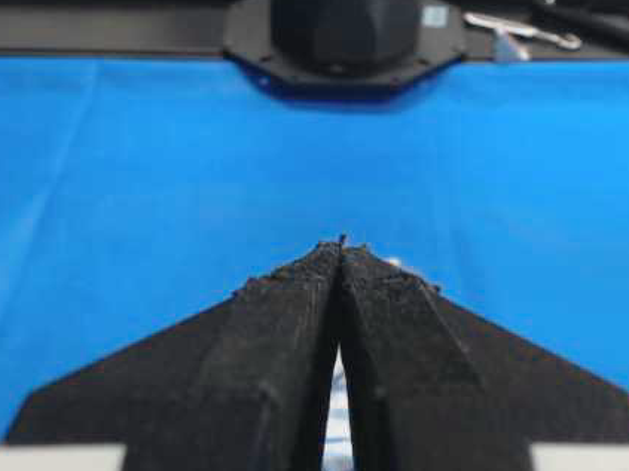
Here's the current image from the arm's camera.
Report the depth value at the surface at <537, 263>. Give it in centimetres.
59.1 centimetres.
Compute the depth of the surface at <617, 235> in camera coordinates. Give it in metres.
0.615 metres.
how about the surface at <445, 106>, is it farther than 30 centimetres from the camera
Yep.
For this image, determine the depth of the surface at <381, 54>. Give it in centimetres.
77.1 centimetres.
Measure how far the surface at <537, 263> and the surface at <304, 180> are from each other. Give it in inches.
6.8 inches.
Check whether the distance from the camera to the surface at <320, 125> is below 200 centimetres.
Yep.
